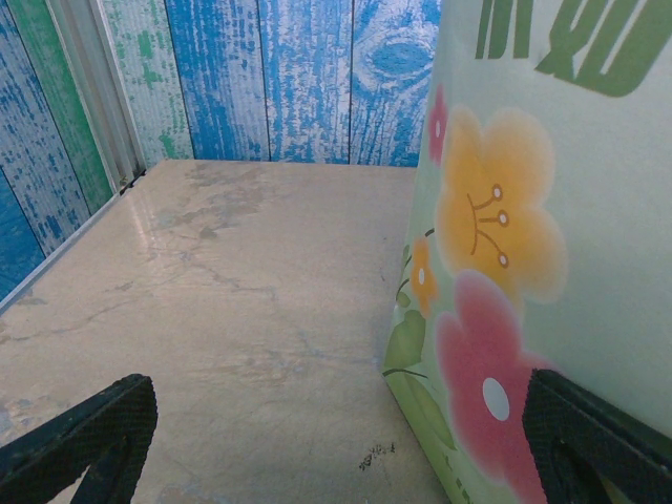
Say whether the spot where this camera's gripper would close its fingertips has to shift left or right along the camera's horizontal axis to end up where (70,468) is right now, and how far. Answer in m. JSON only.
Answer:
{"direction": "left", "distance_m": 0.045}

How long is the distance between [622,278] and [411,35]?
1.326 ft

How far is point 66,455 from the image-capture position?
0.218 ft

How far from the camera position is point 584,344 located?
86 mm

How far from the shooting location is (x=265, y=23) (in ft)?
1.358

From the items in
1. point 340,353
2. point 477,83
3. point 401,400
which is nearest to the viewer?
point 477,83

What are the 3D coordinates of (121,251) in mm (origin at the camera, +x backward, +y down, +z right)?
(-337, -1, -179)

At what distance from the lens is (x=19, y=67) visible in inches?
13.91

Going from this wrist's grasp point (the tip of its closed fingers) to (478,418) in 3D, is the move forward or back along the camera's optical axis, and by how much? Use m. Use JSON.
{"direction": "forward", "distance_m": 0.043}

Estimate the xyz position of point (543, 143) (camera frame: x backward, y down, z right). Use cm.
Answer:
(-9.0, -2.4, 4.6)

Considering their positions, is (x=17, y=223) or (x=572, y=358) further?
(x=17, y=223)

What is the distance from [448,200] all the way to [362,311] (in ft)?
0.528

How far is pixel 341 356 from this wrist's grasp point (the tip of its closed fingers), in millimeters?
159

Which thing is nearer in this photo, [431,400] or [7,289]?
[431,400]

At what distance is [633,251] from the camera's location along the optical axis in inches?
2.86

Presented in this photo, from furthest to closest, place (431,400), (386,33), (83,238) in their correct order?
(386,33), (83,238), (431,400)

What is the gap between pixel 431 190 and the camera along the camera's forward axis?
0.476 ft

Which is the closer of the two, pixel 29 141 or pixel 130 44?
pixel 29 141

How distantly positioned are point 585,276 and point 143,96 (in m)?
0.502

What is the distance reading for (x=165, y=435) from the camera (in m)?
0.210

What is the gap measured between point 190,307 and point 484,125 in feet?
0.780

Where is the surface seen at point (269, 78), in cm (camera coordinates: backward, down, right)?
(-44.4, -19.0, -7.5)

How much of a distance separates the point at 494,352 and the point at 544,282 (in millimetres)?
35

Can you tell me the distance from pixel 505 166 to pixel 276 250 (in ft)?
0.833

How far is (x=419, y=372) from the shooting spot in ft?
0.595

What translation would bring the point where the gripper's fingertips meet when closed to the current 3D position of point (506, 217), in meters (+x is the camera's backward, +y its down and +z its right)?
(-0.010, -0.042, 0.043)

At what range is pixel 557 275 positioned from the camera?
9.1cm
